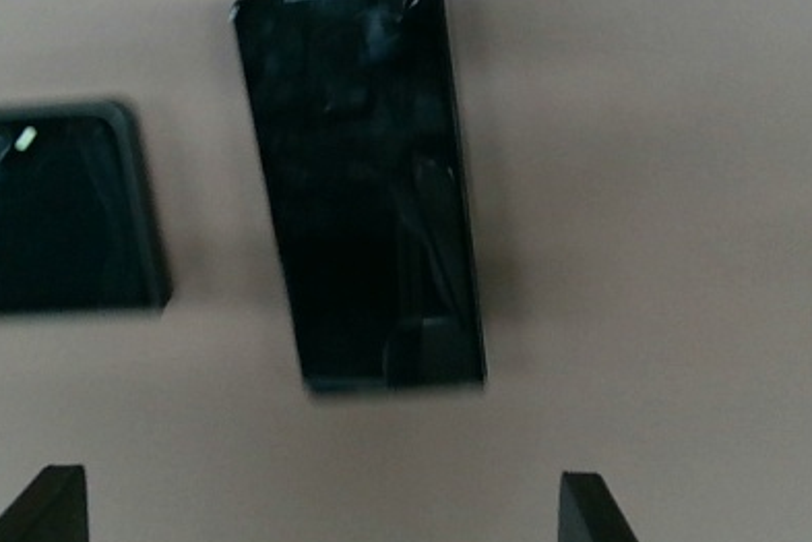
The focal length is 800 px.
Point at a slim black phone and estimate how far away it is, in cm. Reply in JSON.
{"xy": [344, 61], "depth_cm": 26.7}
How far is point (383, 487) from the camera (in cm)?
34.4
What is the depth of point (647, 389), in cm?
31.7
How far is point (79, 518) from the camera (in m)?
0.148
